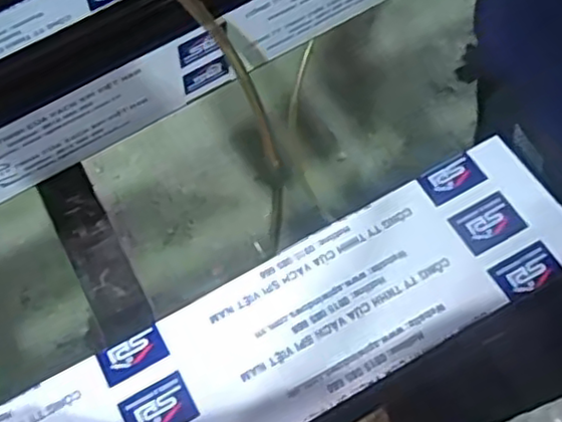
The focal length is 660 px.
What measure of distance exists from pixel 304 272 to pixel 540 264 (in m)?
0.151

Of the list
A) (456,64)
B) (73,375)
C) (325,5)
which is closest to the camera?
(73,375)

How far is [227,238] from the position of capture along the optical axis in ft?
4.628

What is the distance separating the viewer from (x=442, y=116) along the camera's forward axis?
61.95 inches

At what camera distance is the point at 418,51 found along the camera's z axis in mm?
1622

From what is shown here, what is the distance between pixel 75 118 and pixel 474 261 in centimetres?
29.6

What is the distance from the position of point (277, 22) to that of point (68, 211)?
228 millimetres

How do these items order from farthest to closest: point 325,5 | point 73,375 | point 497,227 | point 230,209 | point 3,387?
point 230,209
point 3,387
point 325,5
point 497,227
point 73,375

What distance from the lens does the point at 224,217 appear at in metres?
1.432

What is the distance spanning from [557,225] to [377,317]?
0.135m

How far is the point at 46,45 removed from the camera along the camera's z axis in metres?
0.453

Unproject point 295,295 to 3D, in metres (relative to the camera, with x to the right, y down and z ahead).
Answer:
(0.008, 0.054, 0.446)

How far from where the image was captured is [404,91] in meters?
1.587

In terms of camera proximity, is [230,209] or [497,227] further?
[230,209]

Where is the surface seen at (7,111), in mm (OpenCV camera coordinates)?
(-191, -69, 436)

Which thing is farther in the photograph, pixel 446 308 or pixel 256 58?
pixel 256 58

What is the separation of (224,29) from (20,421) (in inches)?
12.00

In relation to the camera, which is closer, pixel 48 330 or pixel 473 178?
pixel 473 178

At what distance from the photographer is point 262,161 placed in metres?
1.508

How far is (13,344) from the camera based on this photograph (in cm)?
131.2

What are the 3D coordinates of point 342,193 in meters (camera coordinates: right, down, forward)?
(0.132, -0.042, 1.489)

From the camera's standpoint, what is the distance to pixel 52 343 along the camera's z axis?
133.2 cm
